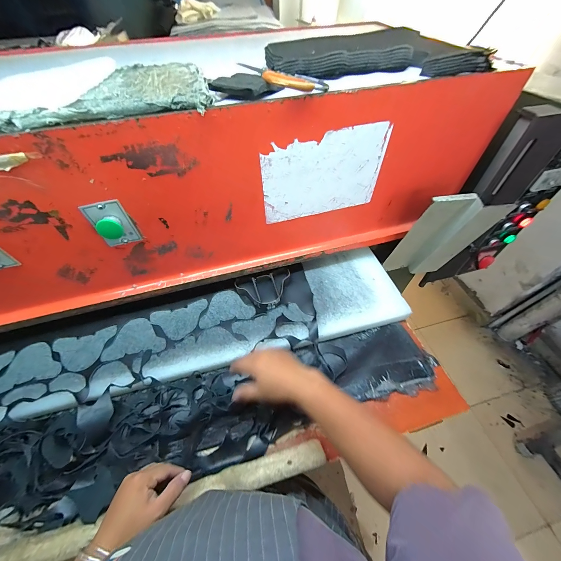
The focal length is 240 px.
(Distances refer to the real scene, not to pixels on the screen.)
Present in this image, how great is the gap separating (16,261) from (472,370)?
6.793 ft

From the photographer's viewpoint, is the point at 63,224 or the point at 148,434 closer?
the point at 63,224

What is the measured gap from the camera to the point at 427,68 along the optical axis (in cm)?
40.5

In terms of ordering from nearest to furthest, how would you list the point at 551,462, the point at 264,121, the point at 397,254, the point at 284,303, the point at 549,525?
the point at 264,121, the point at 284,303, the point at 397,254, the point at 549,525, the point at 551,462

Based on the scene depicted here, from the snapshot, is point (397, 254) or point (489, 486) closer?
point (397, 254)

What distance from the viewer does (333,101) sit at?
1.256 feet

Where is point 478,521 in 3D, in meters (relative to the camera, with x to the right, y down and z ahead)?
(0.183, 0.222, 0.225)

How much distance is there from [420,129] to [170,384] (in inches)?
28.33

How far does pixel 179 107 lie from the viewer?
1.117 feet

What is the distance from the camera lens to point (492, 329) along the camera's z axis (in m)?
1.647

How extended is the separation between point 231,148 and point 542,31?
72.26 inches

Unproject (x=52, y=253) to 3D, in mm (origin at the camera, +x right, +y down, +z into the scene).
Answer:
(-415, -49, 444)

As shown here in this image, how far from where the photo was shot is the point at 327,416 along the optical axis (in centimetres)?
36.1

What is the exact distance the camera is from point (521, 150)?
19.44 inches

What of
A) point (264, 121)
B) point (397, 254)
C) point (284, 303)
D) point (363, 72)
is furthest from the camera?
point (397, 254)

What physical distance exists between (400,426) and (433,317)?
1.455m

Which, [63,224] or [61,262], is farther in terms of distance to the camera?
[61,262]

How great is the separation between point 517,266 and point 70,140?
6.286ft

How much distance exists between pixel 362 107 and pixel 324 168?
0.359ft

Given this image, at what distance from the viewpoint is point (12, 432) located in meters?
0.451

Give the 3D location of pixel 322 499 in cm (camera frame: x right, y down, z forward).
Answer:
(8.2, 42.2, 47.2)

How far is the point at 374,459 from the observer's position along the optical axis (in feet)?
1.049

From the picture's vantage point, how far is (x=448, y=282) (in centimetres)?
180.7
